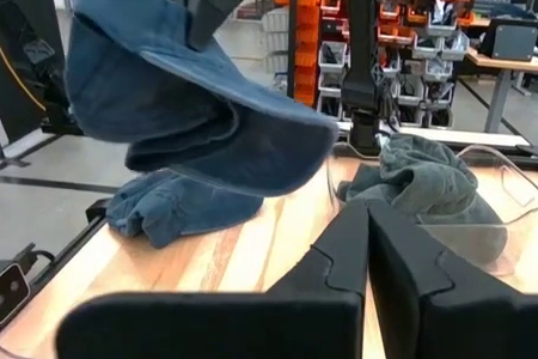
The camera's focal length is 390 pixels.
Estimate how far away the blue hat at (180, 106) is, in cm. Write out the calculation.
Physical span: about 17.8 cm
Edge pixels: (73, 24), (291, 191)
Apparent span = sqrt((291 - 73)^2 + (191 - 24)^2) = 275 px
Depth = focal length * physical span / apparent span = 390 * 17.8 / 275 = 25.2 cm
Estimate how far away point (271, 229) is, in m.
0.525
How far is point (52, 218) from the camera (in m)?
1.725
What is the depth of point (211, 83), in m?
0.237
